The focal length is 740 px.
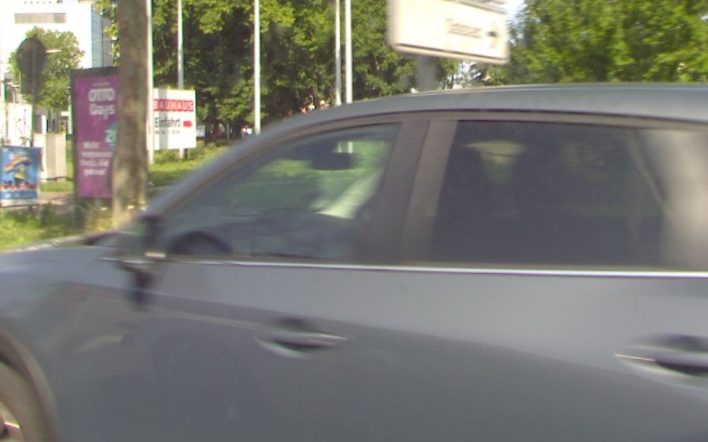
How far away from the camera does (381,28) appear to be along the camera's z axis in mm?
38371

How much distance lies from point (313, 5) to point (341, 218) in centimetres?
4746

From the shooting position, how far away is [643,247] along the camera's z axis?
3.09m

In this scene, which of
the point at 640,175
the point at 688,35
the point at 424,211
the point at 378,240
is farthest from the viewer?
the point at 688,35

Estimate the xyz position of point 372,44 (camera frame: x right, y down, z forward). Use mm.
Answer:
(944, -8806, 37920)

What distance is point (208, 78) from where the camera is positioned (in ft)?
161

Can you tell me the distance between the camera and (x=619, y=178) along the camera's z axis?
175 cm

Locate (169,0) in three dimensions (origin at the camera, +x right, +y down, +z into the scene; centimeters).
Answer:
(-1151, -1327, 4514)

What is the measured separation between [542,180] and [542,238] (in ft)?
0.66

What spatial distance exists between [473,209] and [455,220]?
0.06 m

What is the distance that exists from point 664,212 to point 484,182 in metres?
0.58

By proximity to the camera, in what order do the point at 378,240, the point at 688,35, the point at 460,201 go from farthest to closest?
the point at 688,35 > the point at 378,240 > the point at 460,201

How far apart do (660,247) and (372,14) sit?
127 ft

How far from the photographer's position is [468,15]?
20.7ft

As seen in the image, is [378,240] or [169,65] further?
[169,65]

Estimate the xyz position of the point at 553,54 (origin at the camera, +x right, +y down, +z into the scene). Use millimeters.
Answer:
(3351, -2687, 12305)

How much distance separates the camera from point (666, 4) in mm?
11235

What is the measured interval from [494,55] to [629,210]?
538cm

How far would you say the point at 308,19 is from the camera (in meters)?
43.8

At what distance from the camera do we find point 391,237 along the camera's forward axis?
367cm

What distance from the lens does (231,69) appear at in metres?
49.2

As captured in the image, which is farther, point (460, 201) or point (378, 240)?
point (378, 240)
